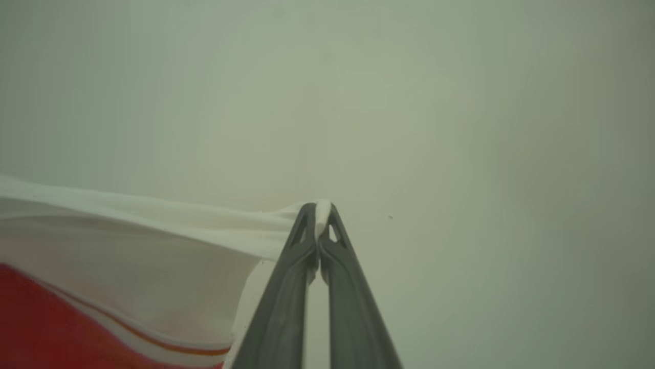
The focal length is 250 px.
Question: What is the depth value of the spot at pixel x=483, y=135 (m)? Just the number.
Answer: 0.419

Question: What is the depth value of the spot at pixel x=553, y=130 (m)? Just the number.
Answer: 0.406

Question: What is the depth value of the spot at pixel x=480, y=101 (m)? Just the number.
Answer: 0.422

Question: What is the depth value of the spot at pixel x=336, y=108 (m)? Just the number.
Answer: 0.439

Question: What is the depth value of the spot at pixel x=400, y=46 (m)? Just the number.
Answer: 0.436

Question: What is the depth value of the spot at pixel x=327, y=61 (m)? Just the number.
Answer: 0.443

